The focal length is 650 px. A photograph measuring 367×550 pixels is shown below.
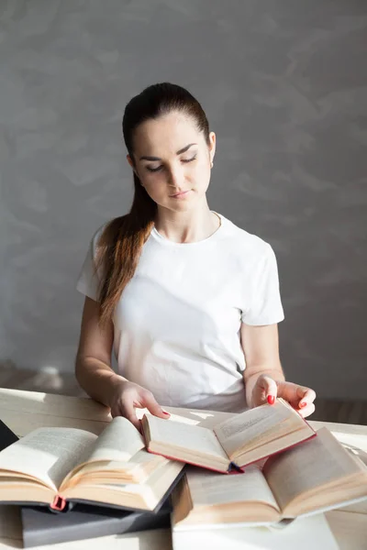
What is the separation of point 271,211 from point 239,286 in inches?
68.5

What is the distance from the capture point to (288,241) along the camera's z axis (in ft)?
10.3

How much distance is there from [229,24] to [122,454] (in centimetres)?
261

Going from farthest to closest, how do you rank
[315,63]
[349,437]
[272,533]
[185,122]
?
[315,63] → [185,122] → [349,437] → [272,533]

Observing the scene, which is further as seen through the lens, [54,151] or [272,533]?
[54,151]

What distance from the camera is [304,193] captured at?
309 cm

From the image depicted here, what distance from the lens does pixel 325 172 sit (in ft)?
9.99

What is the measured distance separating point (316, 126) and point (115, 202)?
1084mm

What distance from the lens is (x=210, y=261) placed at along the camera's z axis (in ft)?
4.83

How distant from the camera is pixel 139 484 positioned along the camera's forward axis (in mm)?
845

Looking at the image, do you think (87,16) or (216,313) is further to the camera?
(87,16)

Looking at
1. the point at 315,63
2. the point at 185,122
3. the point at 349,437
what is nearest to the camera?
the point at 349,437

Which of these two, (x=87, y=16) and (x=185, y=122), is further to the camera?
(x=87, y=16)

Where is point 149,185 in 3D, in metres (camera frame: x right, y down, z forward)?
(-0.07, -0.19, 1.40)

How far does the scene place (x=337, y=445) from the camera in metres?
0.94

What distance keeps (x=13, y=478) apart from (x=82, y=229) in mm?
2671

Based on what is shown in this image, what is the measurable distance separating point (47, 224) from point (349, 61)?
1.72 m

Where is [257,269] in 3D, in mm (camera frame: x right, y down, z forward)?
(168, -11, 1486)

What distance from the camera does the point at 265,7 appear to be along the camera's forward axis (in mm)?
2994

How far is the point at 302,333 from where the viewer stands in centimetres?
321

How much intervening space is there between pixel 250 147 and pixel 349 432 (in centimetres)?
211

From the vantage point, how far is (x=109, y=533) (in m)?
0.84

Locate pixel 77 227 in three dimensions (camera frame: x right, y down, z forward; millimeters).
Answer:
(-560, -250, 3453)
